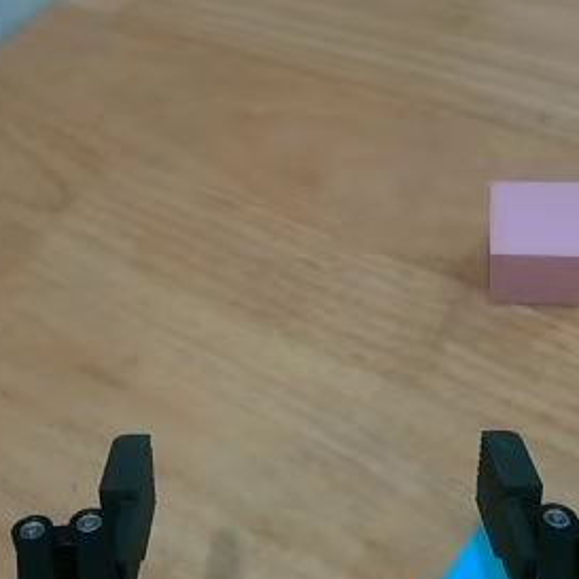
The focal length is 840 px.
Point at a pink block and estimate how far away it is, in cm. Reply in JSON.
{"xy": [539, 219], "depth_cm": 26.8}
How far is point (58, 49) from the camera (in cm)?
42.2
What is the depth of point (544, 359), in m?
0.272
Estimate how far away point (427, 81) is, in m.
0.358
